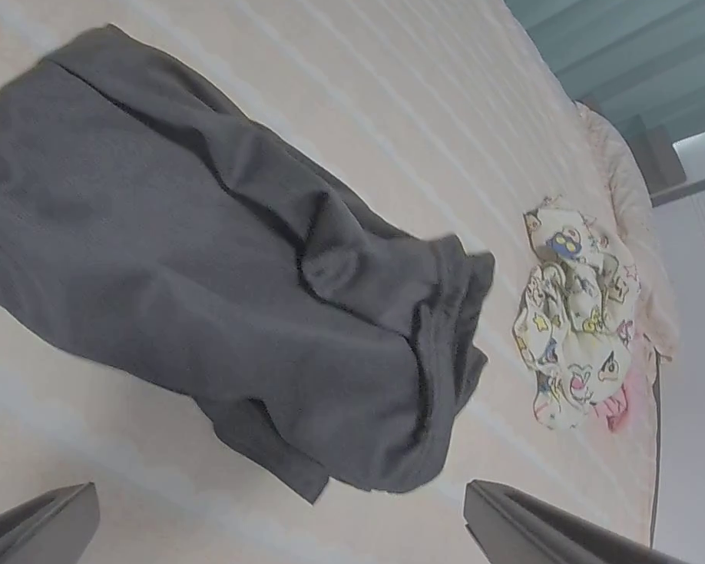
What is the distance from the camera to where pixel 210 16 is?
0.249 m

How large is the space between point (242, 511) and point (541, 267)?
1.565 feet

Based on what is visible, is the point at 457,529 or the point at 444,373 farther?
the point at 457,529

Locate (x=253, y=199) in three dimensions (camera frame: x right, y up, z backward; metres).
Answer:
(-0.050, 0.042, -0.197)

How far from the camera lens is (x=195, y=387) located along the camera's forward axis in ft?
0.530

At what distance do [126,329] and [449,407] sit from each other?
0.190 meters

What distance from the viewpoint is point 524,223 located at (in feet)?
1.747

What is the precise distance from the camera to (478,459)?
0.335 m

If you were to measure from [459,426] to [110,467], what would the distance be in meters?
0.270

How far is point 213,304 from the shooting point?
161mm

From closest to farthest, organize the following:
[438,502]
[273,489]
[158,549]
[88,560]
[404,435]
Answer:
[88,560]
[158,549]
[273,489]
[404,435]
[438,502]

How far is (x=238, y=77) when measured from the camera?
9.94 inches

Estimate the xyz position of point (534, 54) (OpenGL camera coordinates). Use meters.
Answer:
(0.533, 0.635, -1.016)

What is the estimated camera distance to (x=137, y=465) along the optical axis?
0.492ft

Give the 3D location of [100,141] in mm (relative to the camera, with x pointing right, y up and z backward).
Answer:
(-111, 66, -152)

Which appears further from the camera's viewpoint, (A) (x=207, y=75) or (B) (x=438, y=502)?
(B) (x=438, y=502)

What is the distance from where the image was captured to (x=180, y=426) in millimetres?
169

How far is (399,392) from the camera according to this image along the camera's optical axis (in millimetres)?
226

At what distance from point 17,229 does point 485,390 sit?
0.374 metres

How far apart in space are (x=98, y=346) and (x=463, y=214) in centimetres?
36.1

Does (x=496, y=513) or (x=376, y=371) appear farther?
(x=376, y=371)

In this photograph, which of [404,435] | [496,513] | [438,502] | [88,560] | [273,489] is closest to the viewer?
[496,513]
